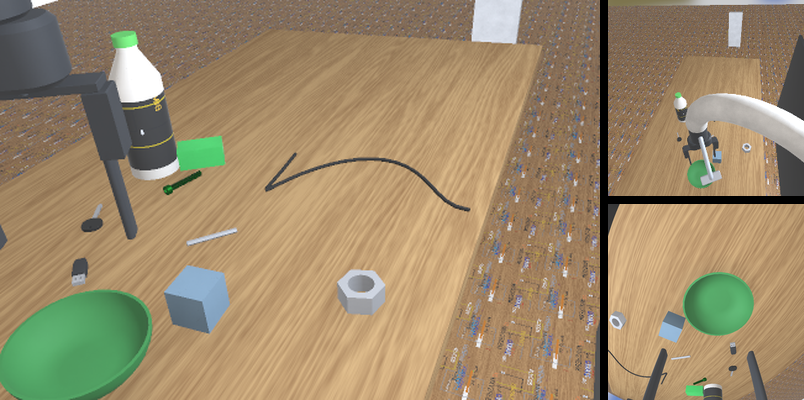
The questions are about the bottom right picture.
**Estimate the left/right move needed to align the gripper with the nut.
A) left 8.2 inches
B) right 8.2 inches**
A)

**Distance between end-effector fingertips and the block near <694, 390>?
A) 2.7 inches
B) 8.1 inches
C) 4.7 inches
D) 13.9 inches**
D)

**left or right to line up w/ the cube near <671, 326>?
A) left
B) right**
A)

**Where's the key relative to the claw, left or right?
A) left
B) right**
B)

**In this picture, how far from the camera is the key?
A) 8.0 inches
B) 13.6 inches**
B)

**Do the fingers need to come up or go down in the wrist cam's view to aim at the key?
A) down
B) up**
A)

